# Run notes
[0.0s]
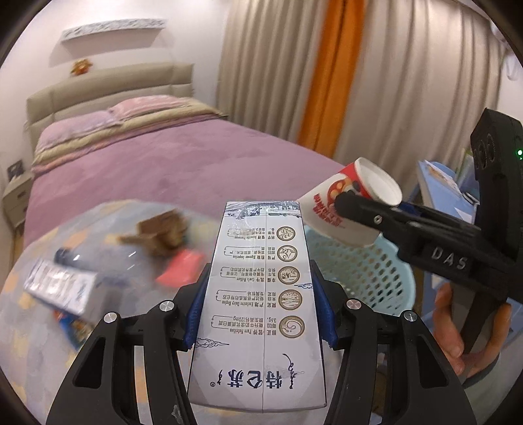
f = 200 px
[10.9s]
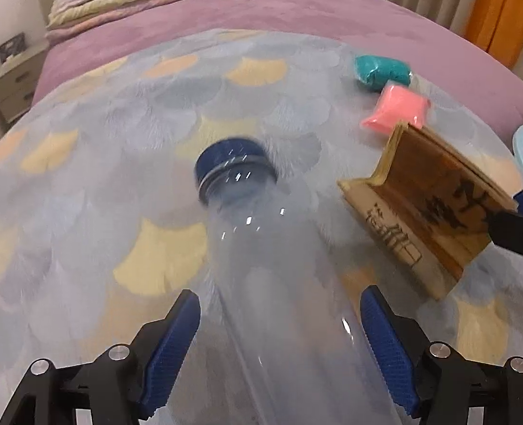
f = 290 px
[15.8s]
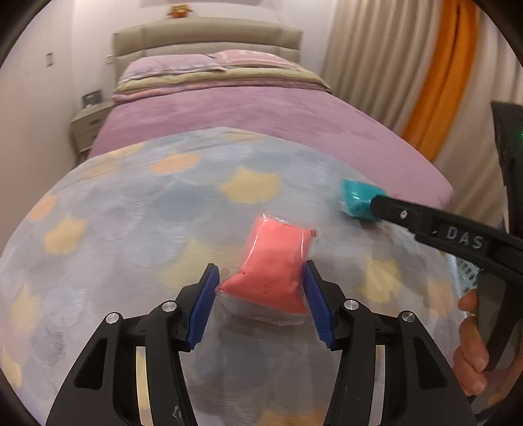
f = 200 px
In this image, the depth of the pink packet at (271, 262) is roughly 11.8cm.
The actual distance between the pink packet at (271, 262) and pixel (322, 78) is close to 274.8cm.
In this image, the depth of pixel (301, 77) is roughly 133.7cm.
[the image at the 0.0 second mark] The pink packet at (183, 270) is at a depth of 22.8cm.
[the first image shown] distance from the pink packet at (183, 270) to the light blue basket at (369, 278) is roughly 42.8cm
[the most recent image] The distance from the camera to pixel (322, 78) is 204.0cm.
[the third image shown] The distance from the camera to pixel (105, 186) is 16.9cm.
